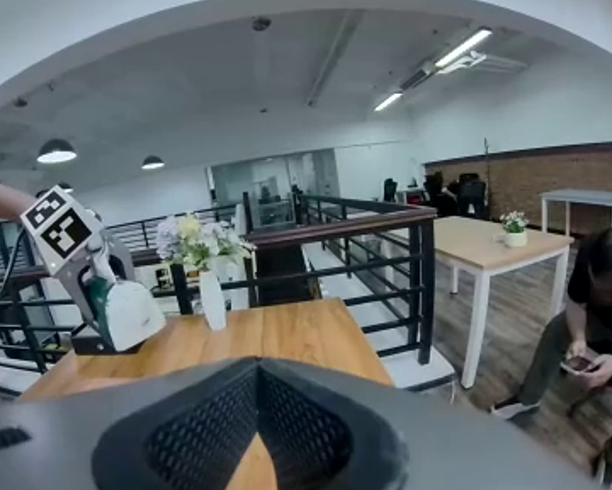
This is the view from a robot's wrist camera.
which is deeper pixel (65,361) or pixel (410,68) Pixel (410,68).
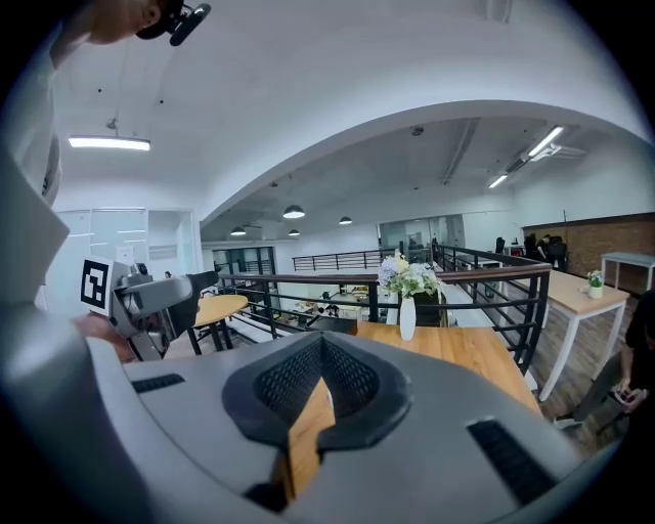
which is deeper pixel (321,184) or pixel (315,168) Pixel (321,184).
